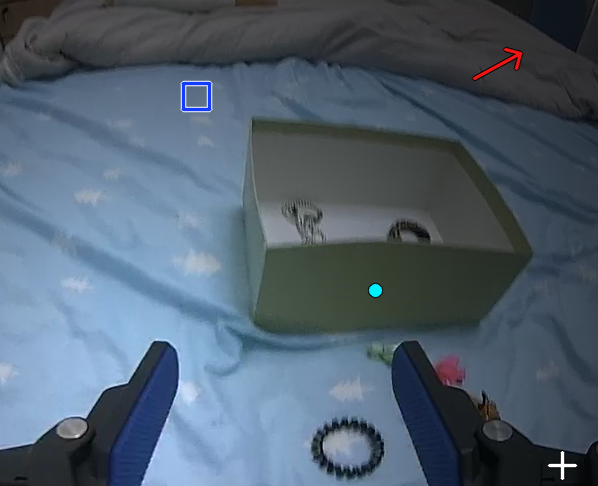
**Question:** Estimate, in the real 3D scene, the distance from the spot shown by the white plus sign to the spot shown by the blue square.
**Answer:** 66.5 cm.

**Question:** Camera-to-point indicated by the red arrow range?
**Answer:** 96.4 cm.

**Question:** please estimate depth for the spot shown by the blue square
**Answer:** 62.4 cm.

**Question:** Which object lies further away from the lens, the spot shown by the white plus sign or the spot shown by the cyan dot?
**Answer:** The spot shown by the cyan dot.

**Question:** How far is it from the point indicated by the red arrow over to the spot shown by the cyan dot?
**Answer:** 103.6 cm.

